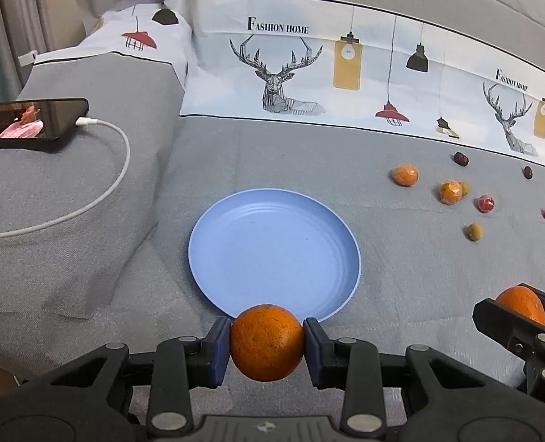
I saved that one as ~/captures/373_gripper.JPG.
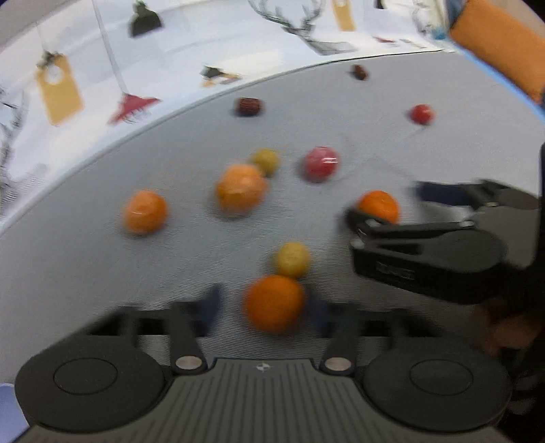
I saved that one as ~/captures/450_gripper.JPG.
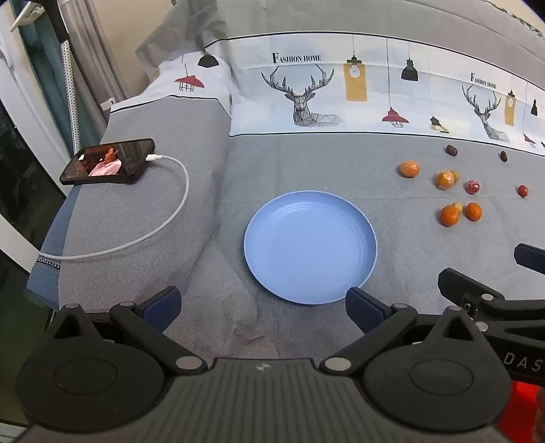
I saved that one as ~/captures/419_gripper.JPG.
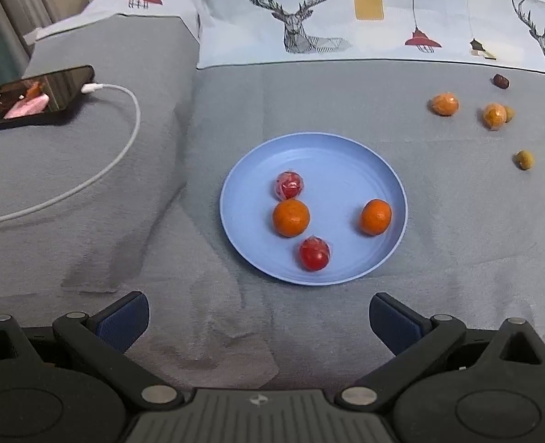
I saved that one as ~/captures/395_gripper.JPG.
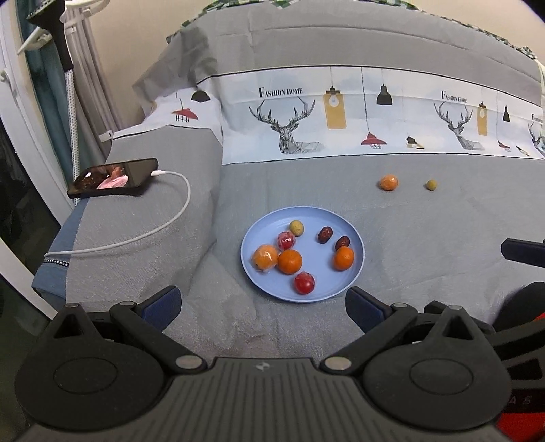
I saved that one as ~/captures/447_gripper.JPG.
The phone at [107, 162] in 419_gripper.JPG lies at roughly 29.7cm from the camera.
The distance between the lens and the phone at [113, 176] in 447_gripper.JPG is 33.7cm.
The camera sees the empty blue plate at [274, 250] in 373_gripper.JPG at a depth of 39.8cm.
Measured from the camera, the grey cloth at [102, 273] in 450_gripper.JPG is 17.5cm away.
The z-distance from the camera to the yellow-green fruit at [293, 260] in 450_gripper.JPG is 16.1cm.
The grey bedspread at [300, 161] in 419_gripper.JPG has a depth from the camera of 50.8cm.
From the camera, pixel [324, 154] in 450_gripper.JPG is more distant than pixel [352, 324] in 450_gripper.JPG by 12.7cm.
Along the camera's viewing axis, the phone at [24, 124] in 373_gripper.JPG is 26.2cm out.
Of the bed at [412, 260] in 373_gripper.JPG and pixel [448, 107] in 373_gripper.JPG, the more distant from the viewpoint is pixel [448, 107] in 373_gripper.JPG.
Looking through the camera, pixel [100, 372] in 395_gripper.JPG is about 6.4cm away.
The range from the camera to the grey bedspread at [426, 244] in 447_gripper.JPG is 39.7cm.
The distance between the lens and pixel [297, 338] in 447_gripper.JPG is 31.8cm.
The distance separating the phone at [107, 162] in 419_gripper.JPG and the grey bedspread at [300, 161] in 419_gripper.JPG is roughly 36.4cm.
